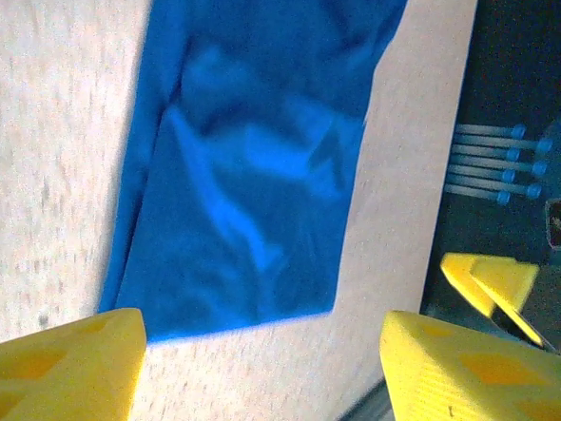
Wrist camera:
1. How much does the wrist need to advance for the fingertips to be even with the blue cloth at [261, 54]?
Around 221mm.
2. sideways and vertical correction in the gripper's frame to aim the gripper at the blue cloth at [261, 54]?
Left by 2mm, up by 40mm.
